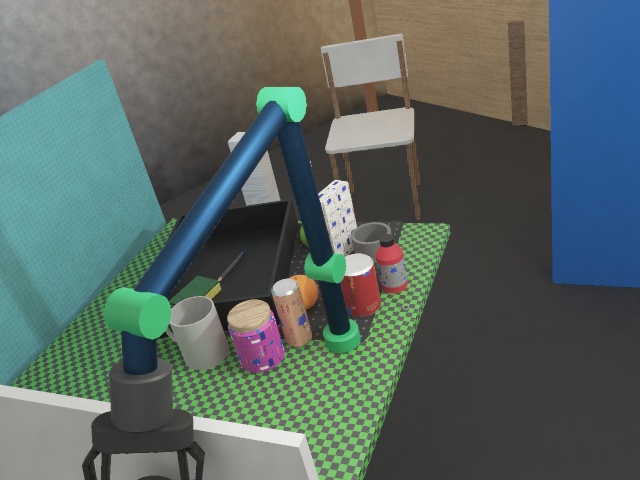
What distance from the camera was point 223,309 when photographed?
1.337 m

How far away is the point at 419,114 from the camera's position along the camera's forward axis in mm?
4547

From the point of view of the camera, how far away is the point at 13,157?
1.399 meters

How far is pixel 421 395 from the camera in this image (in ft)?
7.779

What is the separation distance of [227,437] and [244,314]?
40.9 centimetres

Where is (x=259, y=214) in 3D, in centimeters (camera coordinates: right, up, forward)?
(-15.4, 6.5, 166.7)

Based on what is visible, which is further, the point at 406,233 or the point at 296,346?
the point at 406,233

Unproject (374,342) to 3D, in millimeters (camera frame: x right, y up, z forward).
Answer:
(104, -196, 1248)

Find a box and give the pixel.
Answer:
(339, 216)

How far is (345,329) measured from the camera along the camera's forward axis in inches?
48.31

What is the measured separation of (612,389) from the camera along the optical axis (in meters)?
2.223

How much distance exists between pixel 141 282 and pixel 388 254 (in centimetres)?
64.5

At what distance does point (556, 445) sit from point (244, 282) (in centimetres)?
122.5

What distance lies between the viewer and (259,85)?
14.133ft

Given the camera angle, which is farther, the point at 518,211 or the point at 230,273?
the point at 518,211

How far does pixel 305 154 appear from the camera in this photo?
103.5 cm

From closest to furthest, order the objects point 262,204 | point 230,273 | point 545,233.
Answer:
1. point 230,273
2. point 262,204
3. point 545,233

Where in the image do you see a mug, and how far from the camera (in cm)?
(200,336), 123.9 cm

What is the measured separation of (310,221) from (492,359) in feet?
5.198
